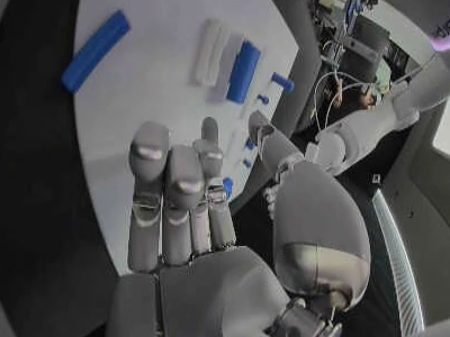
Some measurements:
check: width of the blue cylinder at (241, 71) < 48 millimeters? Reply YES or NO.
YES
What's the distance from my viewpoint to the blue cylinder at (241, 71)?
about 17.0 centimeters
